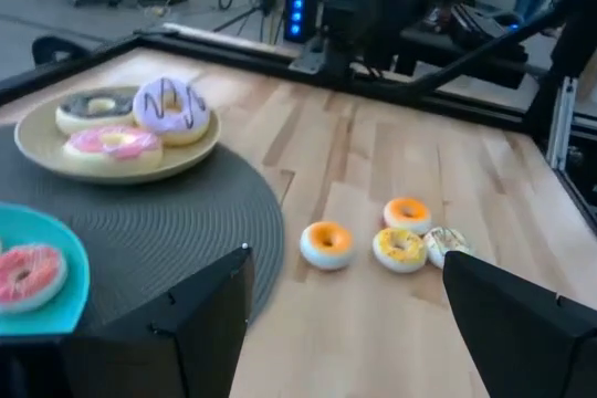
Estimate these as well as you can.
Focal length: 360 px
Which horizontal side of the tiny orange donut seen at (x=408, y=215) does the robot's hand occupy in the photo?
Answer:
Left.
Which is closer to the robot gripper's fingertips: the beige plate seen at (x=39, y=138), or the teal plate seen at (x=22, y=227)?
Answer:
The teal plate.
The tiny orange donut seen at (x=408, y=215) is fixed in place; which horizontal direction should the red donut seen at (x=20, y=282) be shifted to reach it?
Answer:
Right.
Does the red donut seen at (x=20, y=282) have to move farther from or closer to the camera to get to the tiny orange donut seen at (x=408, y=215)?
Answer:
Farther.
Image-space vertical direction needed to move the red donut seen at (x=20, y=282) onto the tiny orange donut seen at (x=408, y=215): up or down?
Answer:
Up.
